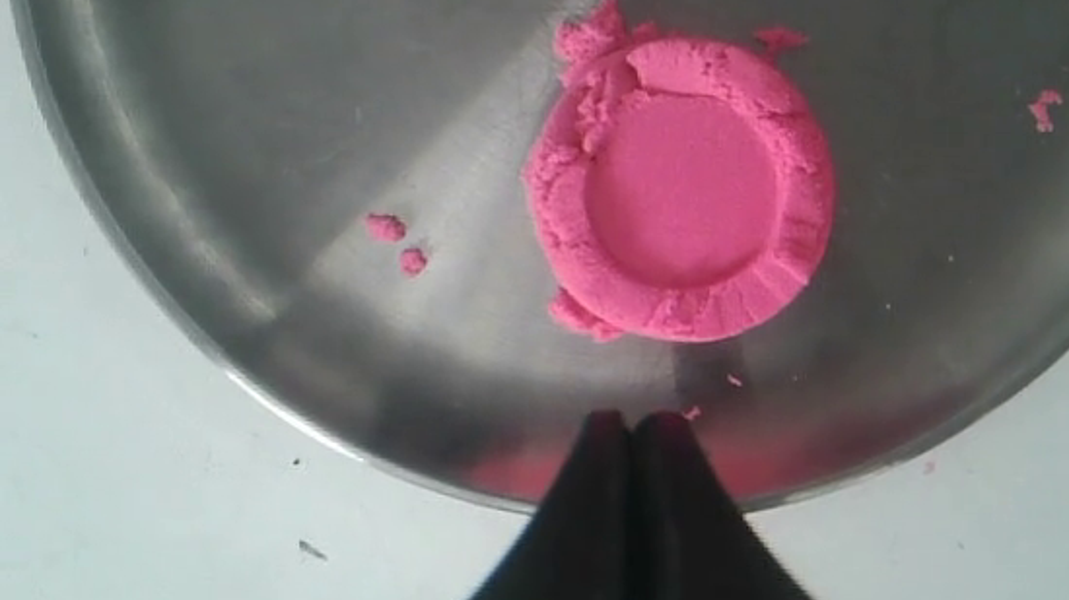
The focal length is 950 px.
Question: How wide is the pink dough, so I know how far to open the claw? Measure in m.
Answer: 0.062

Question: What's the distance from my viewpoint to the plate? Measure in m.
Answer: 0.216

